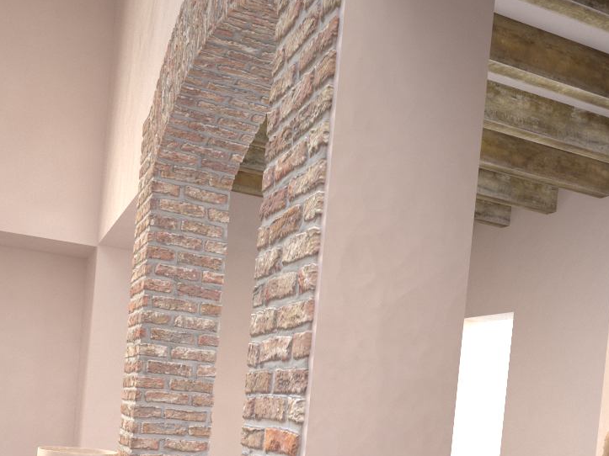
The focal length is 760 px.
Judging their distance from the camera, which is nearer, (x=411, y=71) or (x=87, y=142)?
(x=411, y=71)

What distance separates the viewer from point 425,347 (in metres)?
1.81

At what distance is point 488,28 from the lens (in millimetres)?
2010

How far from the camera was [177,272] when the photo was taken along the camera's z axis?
12.7 ft

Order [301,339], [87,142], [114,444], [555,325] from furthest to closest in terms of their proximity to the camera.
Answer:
[87,142] > [114,444] > [555,325] > [301,339]

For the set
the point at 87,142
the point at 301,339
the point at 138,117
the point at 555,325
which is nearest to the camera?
the point at 301,339

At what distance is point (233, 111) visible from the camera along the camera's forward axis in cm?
364

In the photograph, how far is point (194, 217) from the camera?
397 cm

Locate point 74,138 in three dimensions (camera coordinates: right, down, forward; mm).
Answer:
(-1707, -626, 6159)

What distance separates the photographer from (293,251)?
1886 millimetres

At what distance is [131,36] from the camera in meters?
5.33

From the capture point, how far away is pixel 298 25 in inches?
84.2

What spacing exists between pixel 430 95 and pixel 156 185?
2246mm

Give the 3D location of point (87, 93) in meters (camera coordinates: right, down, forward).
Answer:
(-1.61, -0.95, 6.26)

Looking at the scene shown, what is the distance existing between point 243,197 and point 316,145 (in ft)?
15.6

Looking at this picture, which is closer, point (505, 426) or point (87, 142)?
point (505, 426)

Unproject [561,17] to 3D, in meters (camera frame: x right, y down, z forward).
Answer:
(1.09, -0.86, 3.56)

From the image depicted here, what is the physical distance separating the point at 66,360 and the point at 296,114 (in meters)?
5.03

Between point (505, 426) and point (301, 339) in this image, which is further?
point (505, 426)

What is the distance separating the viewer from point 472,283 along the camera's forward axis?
21.0 feet

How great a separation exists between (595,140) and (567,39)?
2.89 ft

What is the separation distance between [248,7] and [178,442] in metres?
2.04

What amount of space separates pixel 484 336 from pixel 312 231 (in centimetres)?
852
